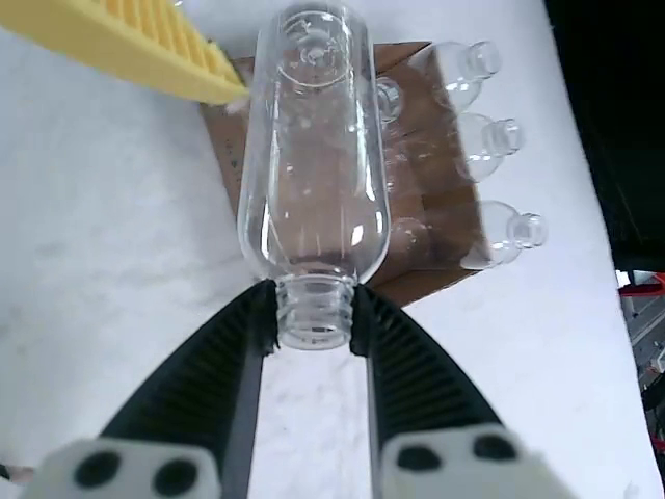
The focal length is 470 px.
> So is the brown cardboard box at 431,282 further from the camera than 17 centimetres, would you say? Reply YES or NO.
YES
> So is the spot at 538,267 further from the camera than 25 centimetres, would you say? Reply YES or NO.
YES
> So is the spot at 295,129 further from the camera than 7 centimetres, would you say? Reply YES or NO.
YES
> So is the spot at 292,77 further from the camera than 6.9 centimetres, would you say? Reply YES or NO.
YES
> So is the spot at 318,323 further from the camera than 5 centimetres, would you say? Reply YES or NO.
YES
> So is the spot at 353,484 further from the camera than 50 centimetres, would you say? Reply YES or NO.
NO
